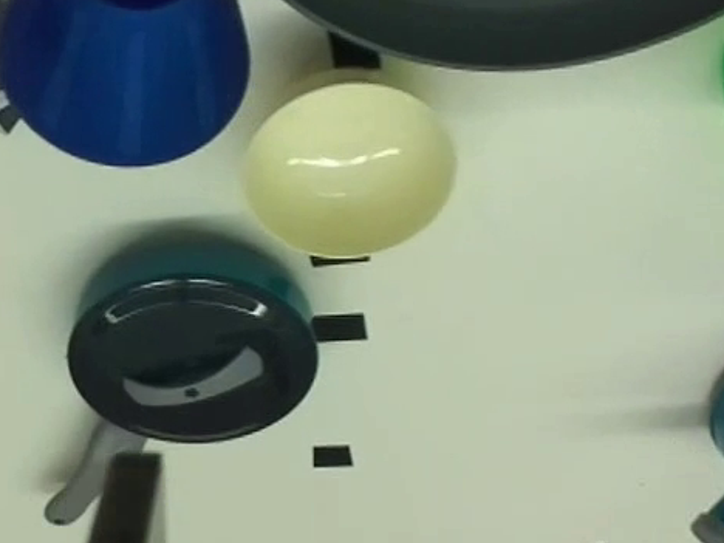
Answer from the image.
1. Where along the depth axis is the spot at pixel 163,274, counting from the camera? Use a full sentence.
In camera coordinates, the spot at pixel 163,274 has a depth of 48.4 centimetres.
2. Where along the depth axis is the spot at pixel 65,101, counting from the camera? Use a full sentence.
In camera coordinates, the spot at pixel 65,101 has a depth of 36.3 centimetres.
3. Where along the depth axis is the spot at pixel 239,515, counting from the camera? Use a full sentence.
In camera coordinates, the spot at pixel 239,515 has a depth of 63.8 centimetres.
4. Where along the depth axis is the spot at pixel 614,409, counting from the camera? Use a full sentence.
In camera coordinates, the spot at pixel 614,409 has a depth of 60.0 centimetres.
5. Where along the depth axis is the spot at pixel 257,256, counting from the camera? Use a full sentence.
In camera coordinates, the spot at pixel 257,256 has a depth of 50.0 centimetres.
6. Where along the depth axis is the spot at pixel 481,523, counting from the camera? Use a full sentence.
In camera coordinates, the spot at pixel 481,523 has a depth of 66.1 centimetres.
